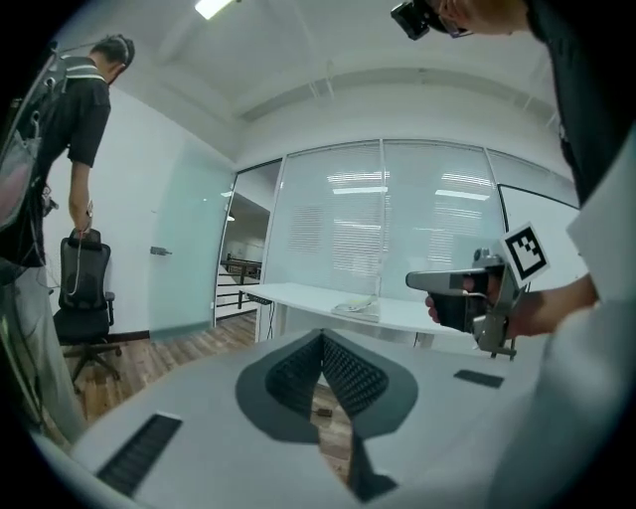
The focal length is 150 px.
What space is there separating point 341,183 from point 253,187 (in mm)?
1677

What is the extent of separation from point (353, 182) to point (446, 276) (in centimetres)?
123.6

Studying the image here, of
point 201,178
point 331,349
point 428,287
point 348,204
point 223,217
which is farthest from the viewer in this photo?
point 223,217

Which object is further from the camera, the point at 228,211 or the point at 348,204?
the point at 228,211

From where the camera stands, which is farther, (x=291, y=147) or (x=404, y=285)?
(x=291, y=147)

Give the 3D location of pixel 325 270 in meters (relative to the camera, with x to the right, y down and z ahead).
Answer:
(0.057, 0.135, 1.196)

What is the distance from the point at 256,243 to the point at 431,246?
2.605m

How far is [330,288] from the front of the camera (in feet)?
3.816

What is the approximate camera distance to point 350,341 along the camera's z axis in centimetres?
8.9

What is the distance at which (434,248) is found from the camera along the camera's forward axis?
2.954 feet

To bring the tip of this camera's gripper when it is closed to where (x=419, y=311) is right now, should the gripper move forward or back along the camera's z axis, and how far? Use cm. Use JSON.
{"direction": "forward", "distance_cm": 55.1}

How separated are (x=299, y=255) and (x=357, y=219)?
1.887ft

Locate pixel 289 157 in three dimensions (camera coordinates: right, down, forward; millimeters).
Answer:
(-323, -1091, 1507)

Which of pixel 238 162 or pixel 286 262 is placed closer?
pixel 286 262

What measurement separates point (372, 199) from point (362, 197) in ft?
0.274

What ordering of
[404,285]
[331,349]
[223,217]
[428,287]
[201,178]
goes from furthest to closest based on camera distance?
[223,217] → [201,178] → [404,285] → [428,287] → [331,349]

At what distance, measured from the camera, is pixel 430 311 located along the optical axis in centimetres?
19.7

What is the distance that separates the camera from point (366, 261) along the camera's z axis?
1.086 meters

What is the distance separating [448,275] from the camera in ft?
0.497

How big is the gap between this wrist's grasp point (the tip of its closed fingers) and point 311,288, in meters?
0.991

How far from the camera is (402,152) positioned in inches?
41.30

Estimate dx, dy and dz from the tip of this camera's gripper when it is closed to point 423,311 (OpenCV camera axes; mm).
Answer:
(535, 244, 542)

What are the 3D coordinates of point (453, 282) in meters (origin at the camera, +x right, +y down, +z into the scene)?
(0.166, 0.035, 0.146)

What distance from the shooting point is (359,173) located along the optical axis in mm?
1186

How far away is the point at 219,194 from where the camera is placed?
1635mm

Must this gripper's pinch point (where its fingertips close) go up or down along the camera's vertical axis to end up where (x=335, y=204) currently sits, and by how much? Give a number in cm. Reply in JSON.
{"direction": "up", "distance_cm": 47.9}

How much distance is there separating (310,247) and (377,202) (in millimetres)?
656
